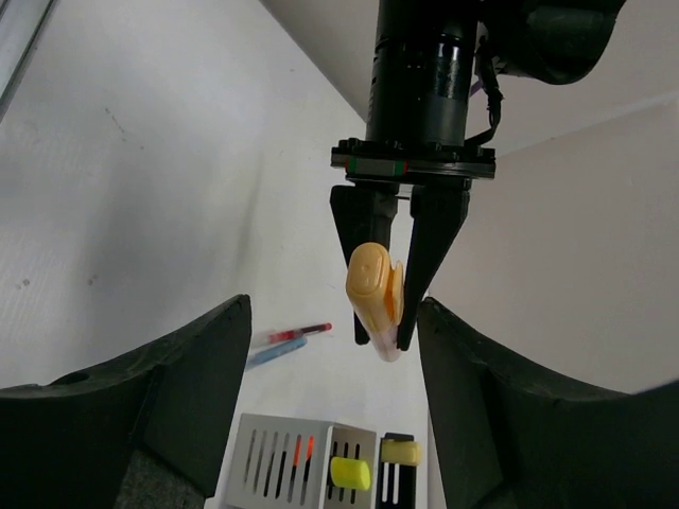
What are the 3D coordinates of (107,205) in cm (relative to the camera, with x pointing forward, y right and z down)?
(31.3, -18.3, -3.5)

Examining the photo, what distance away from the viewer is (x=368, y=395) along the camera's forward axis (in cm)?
58.3

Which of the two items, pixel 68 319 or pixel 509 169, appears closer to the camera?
pixel 68 319

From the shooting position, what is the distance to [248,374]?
405 mm

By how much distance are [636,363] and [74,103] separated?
0.736 meters

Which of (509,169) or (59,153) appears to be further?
(509,169)

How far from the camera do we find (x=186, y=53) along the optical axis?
1.308 feet

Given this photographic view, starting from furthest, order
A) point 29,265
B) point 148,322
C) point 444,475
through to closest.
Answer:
point 148,322
point 29,265
point 444,475

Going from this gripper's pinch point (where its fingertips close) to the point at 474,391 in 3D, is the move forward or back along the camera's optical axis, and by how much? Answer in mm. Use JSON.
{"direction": "back", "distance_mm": 68}

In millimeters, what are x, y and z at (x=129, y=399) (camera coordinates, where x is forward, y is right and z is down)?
(69, -37, 25)

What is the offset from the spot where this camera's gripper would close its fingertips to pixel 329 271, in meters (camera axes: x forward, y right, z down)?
(0.399, -0.020, 0.008)

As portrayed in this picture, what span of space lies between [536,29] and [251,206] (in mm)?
314

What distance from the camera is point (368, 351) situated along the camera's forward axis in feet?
1.972

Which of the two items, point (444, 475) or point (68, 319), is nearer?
point (444, 475)

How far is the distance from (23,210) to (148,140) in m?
0.115

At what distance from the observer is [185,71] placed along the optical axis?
1.293ft

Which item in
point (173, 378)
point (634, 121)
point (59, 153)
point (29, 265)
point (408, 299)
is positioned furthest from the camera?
point (634, 121)

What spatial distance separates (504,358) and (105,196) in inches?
12.56

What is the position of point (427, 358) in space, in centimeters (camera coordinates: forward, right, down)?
(13.0, 2.4, 3.4)

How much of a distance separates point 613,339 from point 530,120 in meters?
0.403

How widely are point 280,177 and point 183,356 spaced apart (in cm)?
41.8

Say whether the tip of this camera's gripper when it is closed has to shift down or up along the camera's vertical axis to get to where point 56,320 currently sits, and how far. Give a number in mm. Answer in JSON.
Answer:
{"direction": "down", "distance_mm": 27}

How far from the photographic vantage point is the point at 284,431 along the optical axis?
14.06 inches

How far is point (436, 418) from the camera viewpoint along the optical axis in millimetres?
118

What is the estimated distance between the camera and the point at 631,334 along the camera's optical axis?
611 millimetres

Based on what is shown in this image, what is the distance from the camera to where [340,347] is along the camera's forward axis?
54.3 cm

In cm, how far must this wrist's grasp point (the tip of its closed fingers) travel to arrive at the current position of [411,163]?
8.5
